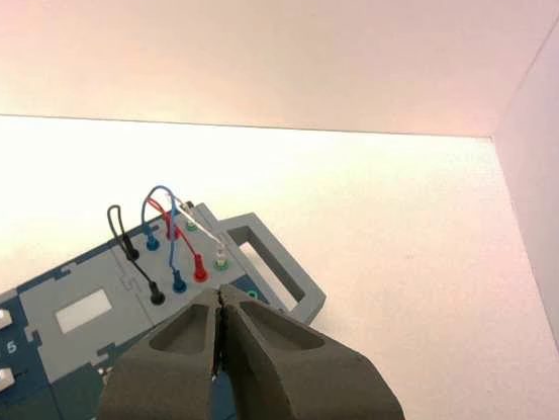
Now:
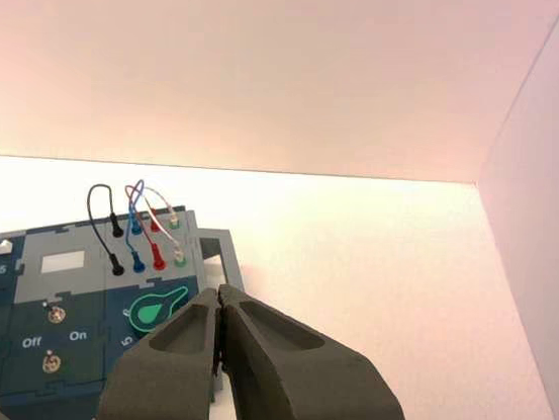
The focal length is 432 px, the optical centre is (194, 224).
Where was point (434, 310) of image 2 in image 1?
[449, 290]
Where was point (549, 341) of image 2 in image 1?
out of view
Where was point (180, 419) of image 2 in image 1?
on the gripper
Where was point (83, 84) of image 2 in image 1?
[73, 40]
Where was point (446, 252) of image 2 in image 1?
[464, 227]
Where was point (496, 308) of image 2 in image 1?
[517, 288]
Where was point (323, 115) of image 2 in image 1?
[336, 76]
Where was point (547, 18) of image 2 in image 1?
out of view
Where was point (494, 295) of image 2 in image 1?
[515, 274]
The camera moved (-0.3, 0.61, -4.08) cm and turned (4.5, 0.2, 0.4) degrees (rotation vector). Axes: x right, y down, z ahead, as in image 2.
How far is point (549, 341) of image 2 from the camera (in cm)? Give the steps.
Same point in image 1: out of view, so can't triangulate
Depth ≈ 44.2 cm
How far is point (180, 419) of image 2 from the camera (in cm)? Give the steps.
Same point in image 1: it moves with the camera, so can't triangulate
Depth ≈ 7.0 cm
